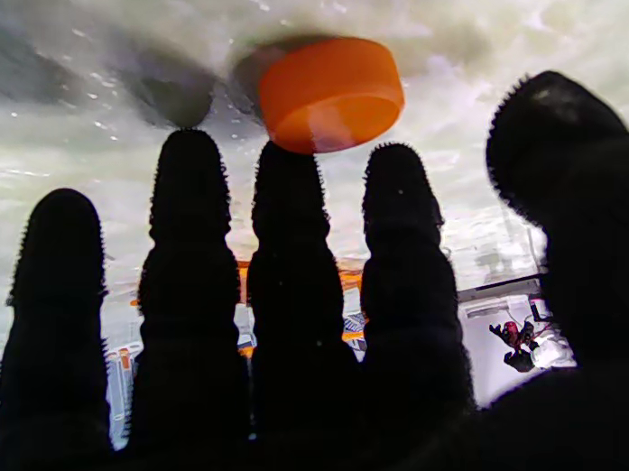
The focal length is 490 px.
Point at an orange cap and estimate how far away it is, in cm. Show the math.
Location: (328, 87)
Edges: (261, 113), (399, 78)
Size in the image = √((399 − 261)² + (113 − 78)²) = 142 px
Real size ≈ 3.1 cm
Distance = focal length × real size ÷ size in the image = 490 × 3.1 ÷ 142 = 10.7 cm
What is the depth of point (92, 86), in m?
0.108
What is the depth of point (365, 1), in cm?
9.8
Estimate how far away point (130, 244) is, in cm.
23.1
